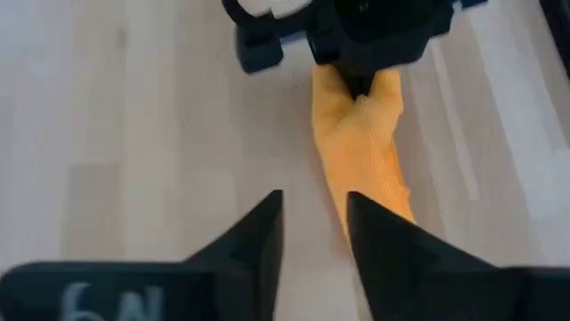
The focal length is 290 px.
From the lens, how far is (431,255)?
0.062 m

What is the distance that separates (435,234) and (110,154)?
0.308 metres

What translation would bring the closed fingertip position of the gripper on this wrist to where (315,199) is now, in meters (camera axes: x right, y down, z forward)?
(0.020, 0.016, 0.160)

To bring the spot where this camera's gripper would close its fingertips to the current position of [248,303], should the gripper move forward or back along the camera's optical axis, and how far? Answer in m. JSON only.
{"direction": "back", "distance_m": 0.055}

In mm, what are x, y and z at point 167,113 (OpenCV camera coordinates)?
(-108, -46, 274)

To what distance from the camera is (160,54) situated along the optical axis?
28.9cm

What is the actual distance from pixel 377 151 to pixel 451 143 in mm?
113

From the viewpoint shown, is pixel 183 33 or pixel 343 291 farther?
pixel 183 33

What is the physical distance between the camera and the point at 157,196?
25.3 cm

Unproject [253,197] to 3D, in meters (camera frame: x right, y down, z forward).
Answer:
(-0.026, 0.032, 0.263)

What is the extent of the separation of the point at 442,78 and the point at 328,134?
0.161 m

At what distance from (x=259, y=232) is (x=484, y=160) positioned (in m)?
0.314

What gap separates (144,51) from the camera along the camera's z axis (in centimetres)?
28.8

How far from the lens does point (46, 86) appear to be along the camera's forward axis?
267 mm

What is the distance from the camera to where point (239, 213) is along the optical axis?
0.258 meters

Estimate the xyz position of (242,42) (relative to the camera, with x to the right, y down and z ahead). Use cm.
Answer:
(-2.9, -8.7, 21.0)

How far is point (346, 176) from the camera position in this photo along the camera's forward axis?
0.253m

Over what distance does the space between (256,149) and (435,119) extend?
0.193 m

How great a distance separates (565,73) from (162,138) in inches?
18.14

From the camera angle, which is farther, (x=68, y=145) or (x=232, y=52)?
(x=232, y=52)

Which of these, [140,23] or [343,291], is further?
[140,23]

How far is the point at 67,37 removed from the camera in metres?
0.282

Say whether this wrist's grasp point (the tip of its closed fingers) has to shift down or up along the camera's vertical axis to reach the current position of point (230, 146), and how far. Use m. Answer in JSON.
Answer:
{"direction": "up", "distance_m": 0.033}

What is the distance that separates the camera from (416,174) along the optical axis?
0.287m

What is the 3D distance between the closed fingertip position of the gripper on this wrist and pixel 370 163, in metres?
0.150
